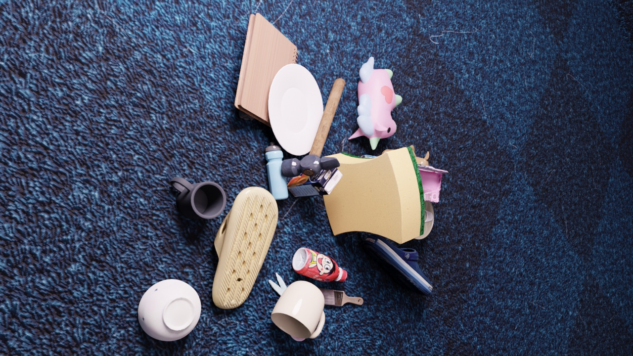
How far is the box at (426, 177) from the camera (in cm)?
113.8
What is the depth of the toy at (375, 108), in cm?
117.7
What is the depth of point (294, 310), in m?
0.936
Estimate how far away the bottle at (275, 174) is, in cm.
101.6
